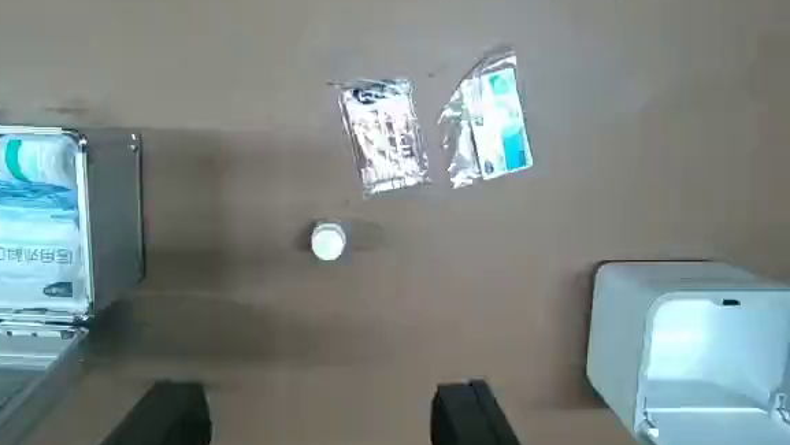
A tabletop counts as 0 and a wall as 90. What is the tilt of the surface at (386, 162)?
roughly 0°
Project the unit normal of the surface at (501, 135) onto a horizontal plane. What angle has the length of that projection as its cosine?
roughly 90°
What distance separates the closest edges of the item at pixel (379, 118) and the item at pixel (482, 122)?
roughly 18mm
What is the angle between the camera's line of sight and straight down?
roughly 12°
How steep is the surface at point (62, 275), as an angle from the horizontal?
roughly 3°
